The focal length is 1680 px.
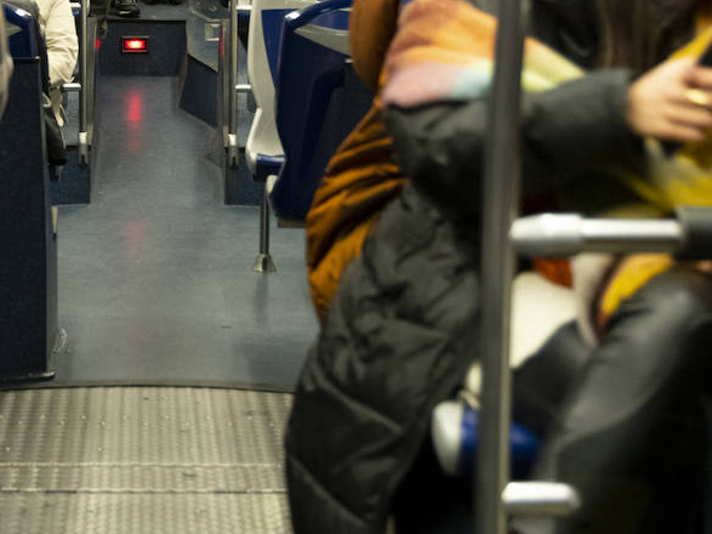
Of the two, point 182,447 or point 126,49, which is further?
point 126,49

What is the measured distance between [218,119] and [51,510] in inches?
167

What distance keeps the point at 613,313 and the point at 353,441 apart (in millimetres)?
421

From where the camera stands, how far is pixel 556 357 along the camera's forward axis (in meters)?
1.79

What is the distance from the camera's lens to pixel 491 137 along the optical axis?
1593mm

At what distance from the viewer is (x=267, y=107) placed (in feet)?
16.9

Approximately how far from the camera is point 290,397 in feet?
14.9

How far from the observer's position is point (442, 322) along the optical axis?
1996 mm

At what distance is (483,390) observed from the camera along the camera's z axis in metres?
1.65

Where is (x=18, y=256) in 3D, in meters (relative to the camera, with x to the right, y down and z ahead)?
(-0.88, -0.02, 4.36)

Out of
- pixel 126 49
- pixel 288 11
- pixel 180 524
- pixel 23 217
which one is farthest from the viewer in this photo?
pixel 126 49

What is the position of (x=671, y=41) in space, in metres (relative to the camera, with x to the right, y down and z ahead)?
(0.36, -0.26, 1.98)

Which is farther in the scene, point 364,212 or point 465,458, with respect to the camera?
point 364,212

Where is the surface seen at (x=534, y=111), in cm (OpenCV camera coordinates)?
(19, -16, 179)

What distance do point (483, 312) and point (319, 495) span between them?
1.81 ft

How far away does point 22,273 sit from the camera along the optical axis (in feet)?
14.4

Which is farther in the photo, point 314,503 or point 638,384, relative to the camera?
point 314,503

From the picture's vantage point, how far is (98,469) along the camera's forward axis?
12.6ft

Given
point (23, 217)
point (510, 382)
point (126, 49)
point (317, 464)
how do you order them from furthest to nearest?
1. point (126, 49)
2. point (23, 217)
3. point (317, 464)
4. point (510, 382)

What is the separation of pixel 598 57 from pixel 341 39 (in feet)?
7.38

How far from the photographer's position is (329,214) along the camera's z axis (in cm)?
267

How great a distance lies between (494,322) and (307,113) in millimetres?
2737

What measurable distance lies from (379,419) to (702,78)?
1.91 feet
